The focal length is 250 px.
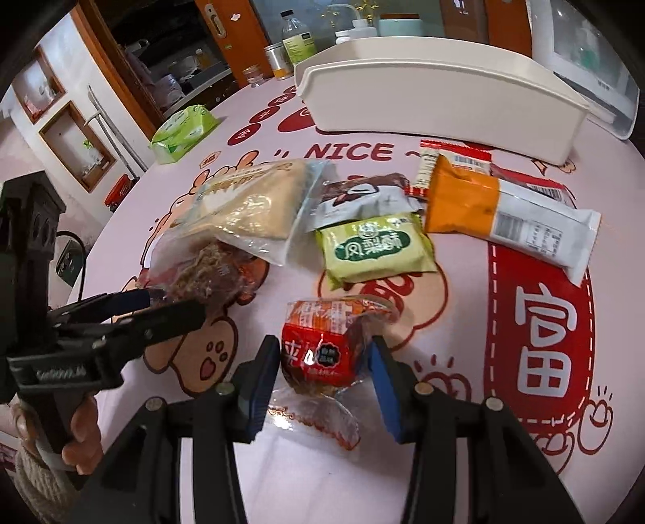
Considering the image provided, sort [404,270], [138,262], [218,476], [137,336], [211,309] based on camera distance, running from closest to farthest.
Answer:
1. [218,476]
2. [137,336]
3. [404,270]
4. [211,309]
5. [138,262]

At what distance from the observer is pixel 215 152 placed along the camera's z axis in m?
0.32

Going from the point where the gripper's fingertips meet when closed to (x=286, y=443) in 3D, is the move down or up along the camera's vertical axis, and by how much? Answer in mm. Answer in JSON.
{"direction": "down", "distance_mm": 56}

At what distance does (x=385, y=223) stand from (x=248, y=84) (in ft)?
2.70

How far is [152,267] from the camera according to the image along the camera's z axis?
175 millimetres

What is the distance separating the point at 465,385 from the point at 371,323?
2.47 inches

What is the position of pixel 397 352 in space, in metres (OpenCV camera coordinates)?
(0.040, 0.040, 0.125)

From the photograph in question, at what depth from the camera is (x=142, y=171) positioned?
3.666ft

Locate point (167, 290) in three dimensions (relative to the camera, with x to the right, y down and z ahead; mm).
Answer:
(-117, 10, 160)

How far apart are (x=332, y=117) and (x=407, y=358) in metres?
0.24

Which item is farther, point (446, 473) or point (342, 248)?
point (342, 248)

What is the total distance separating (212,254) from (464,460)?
19.7 cm

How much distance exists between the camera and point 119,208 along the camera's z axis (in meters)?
0.38

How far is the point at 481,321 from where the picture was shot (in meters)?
0.12

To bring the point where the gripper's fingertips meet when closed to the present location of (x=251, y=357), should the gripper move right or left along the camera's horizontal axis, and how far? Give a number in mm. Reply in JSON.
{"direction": "left", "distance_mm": 46}

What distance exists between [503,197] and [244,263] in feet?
0.58

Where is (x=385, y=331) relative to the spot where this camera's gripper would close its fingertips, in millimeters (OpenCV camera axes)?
(33, -7, 3)

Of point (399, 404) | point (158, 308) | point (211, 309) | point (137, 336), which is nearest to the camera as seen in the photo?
point (399, 404)

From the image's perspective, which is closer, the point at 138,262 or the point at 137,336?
the point at 137,336

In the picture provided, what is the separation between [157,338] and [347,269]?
11.0 cm

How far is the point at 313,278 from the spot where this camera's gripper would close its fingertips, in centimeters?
4.8

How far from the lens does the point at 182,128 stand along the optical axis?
36.8 cm

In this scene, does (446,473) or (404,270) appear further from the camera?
(404,270)

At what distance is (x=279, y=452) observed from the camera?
0.367 feet

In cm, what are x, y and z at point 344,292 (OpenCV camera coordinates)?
(1.3, 0.9, 15.0)

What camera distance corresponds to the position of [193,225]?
0.541ft

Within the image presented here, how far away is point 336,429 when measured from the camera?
0.11 m
